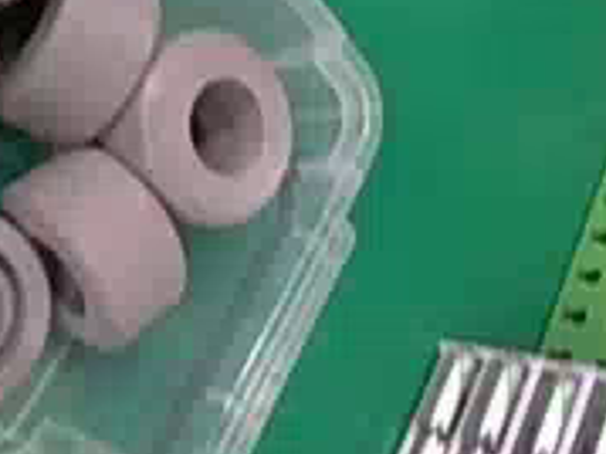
| which nearer the surface at (553,245) vs the surface at (255,398) | the surface at (255,398) |
| the surface at (221,1) distance from viewpoint | 36.9 centimetres |
| the surface at (587,238) rearward offset from the surface at (59,167) | 50.3 centimetres |
| more distant of the surface at (167,28) / the surface at (347,18) | the surface at (347,18) |
| point-to-point distance the surface at (347,18)–the surface at (221,1) | 23.2 centimetres |
